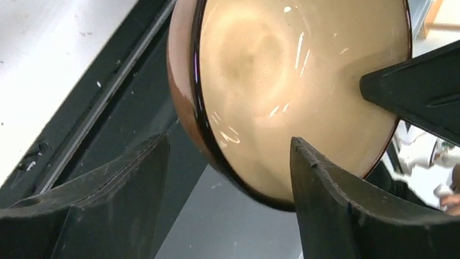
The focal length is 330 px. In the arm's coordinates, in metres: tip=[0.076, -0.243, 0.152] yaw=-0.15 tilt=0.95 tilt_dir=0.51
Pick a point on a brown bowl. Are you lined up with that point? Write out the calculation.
Brown bowl: at (290, 23)
Where the gripper would land if lowered straight down: (228, 141)
Error right in the image ≈ 0.063 m
Error up in the image ≈ 0.046 m
Image right, in the arm's axes = (cos(yaw), sin(yaw)) = (cos(-0.15), sin(-0.15)) = (0.989, -0.149)
Image up, in the arm's axes = (-sin(yaw), cos(yaw)) = (0.149, 0.989)
Move = error right · image right + error up · image up = 0.063 · (0.989, -0.149) + 0.046 · (0.149, 0.989) = (0.069, 0.036) m
New position = tip + move = (0.076, -0.243) + (0.069, 0.036) = (0.145, -0.207) m
Distance to move = √(0.069² + 0.036²) = 0.078 m
Lined up (within 0.02 m)? 0.078 ≥ 0.02, so no
